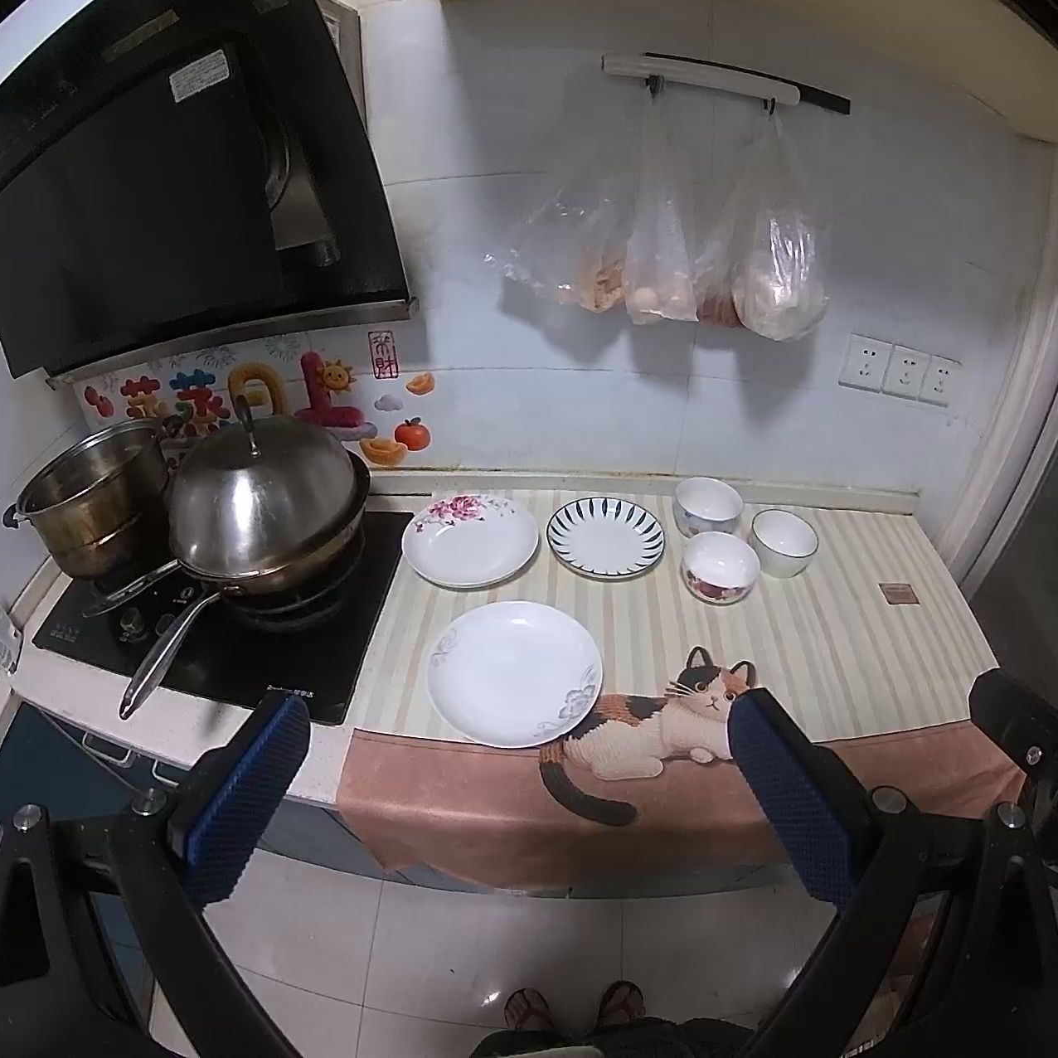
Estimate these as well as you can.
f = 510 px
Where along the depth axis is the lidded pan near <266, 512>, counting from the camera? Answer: The lidded pan near <266, 512> sits about 54.0cm away.
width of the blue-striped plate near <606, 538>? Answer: About 18.5cm across.
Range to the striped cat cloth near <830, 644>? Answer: The depth is 60.2cm.
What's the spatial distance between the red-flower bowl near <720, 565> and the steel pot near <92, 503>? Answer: Straight line: 92.3cm.
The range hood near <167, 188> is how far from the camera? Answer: Estimated at 33.9cm.
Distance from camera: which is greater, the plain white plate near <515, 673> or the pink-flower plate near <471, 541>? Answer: The pink-flower plate is the more distant one.
